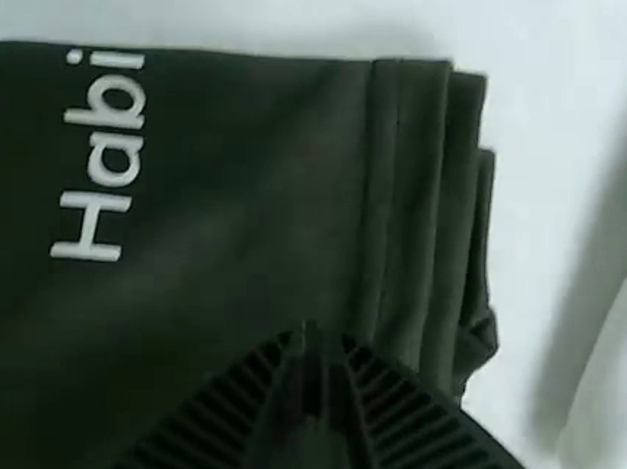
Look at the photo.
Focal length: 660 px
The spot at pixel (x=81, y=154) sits 16.9 centimeters from the camera.
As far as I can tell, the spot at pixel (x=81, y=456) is 16.9 centimeters from the camera.
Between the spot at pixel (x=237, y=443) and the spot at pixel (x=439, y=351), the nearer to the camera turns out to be the spot at pixel (x=237, y=443).
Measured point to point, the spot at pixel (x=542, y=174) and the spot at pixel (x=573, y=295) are 3.6 centimeters apart.
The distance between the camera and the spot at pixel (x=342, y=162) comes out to 16.7 centimeters.
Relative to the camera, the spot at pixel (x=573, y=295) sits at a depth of 18.0 centimeters.
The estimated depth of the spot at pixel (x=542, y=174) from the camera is 17.5 centimeters.
